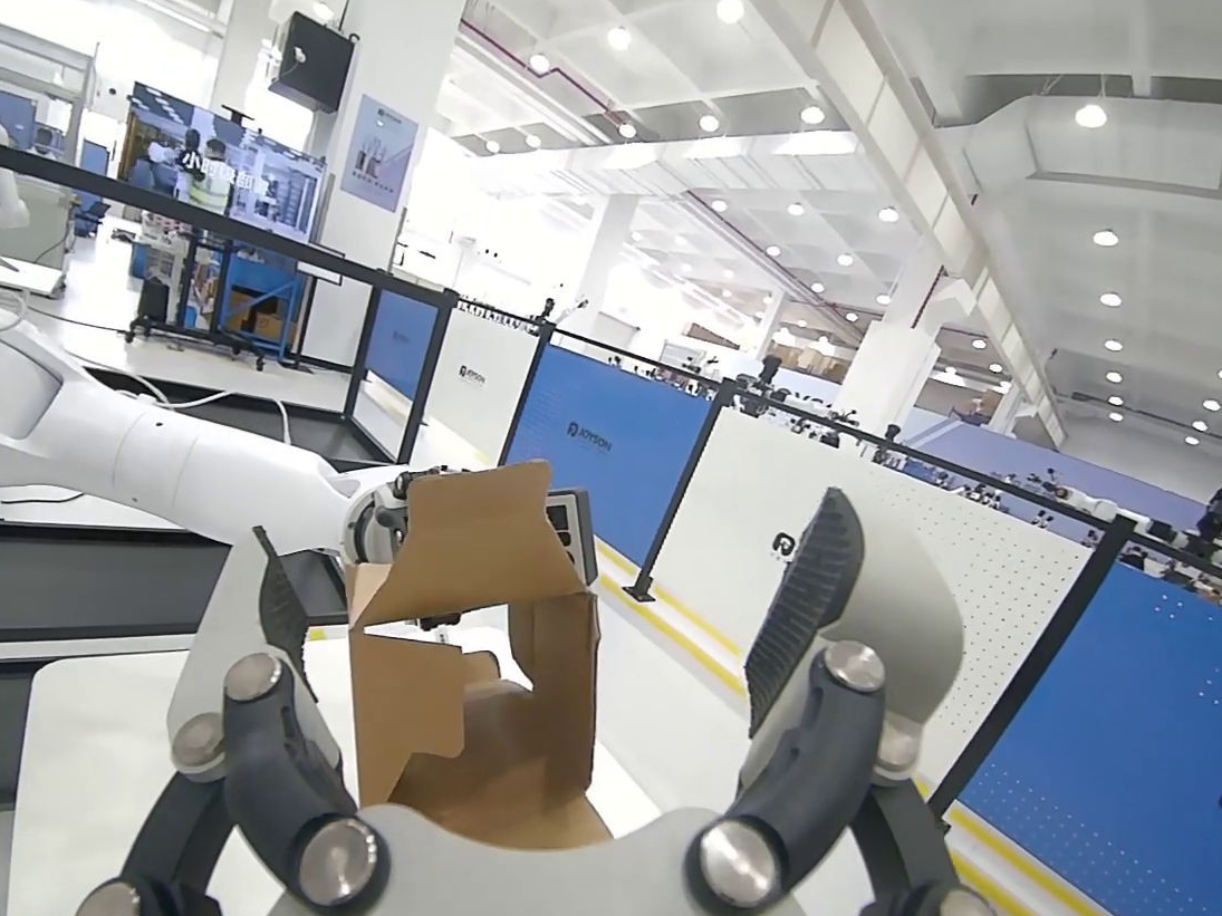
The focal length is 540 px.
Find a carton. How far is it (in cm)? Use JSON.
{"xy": [526, 743], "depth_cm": 21.1}
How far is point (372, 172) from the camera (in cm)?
370.9
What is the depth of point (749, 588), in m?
2.151
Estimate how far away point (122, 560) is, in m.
0.986
